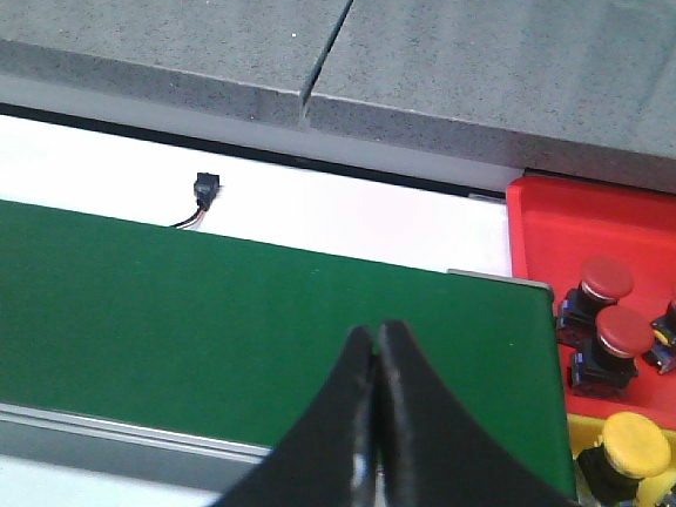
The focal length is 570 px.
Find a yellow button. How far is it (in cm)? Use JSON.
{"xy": [637, 448], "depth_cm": 32.0}
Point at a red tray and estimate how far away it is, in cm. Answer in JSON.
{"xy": [669, 237], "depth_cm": 55.1}
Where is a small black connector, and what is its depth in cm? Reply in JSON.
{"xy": [207, 183], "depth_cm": 53.3}
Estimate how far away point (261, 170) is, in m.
0.58
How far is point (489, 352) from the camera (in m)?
0.36
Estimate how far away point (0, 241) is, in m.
0.39
